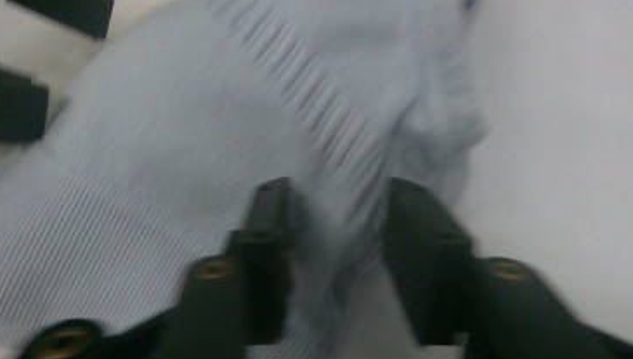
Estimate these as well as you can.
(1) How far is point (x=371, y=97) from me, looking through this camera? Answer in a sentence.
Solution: It's 0.136 metres away.
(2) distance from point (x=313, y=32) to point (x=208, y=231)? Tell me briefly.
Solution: Roughly 0.085 metres.
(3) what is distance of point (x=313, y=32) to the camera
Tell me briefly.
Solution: Around 0.147 metres.
